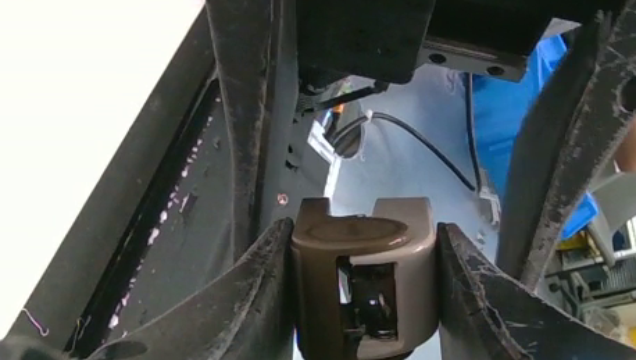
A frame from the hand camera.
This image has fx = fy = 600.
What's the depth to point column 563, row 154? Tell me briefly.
Looks like 14.4 centimetres.
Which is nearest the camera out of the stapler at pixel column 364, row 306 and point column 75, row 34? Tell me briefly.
the stapler at pixel column 364, row 306
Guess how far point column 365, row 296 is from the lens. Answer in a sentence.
Point column 365, row 296 sits about 12.0 centimetres away.
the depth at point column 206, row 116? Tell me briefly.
Estimated at 40.5 centimetres.
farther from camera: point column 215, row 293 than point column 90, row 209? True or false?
false
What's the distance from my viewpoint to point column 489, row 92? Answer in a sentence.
I'd say 79.2 centimetres.
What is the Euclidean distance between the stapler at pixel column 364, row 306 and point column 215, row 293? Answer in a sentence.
My estimate is 3.5 centimetres.
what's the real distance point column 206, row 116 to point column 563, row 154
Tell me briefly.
~29.6 centimetres
